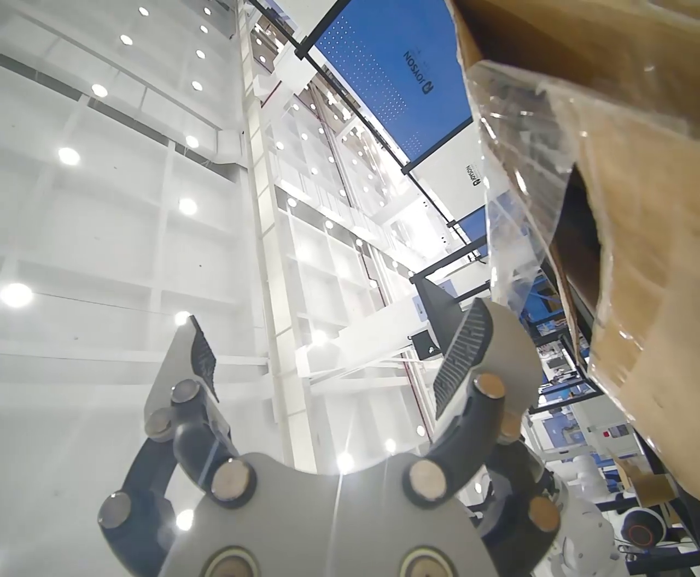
Compute the norm of the vector from the surface at (452, 192) to the surface at (442, 131). (in metres)
Roughly 0.73 m
the depth at the surface at (430, 150), in metres?
Roughly 2.41 m
Depth of the surface at (441, 183) from the viewer, in metres?
Roughly 2.71 m
Estimate the distance from the camera to the surface at (346, 80). (in metres)
Roughly 1.83 m
The surface at (389, 11) or the surface at (452, 192), which one's closer?
The surface at (389, 11)
Need depth of the surface at (420, 18) from the camera. (in metres)
Roughly 1.57 m
